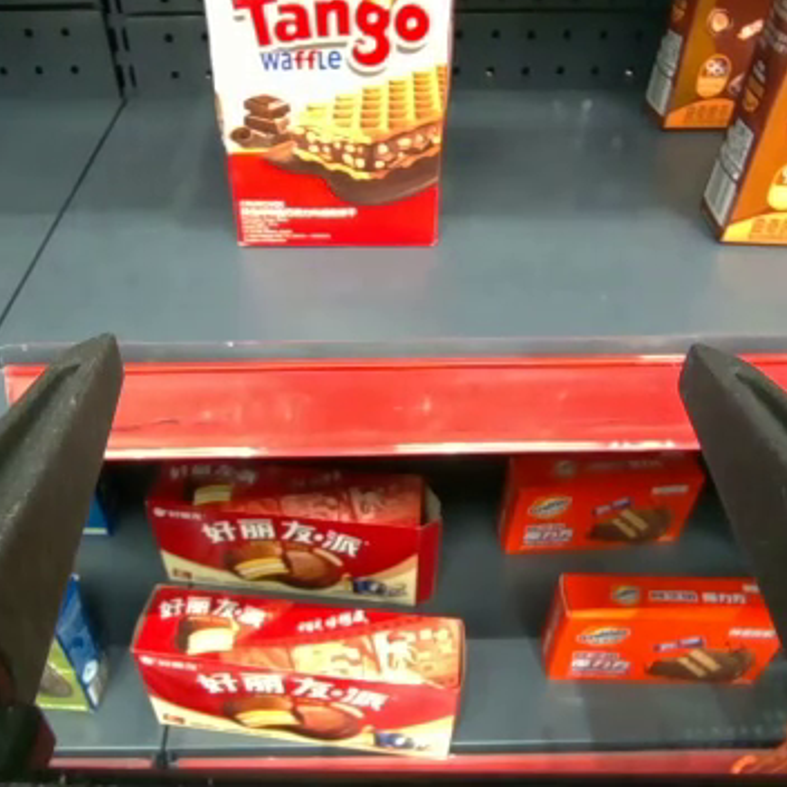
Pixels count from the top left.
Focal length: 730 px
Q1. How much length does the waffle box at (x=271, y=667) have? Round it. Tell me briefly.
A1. I'd say 24 cm.

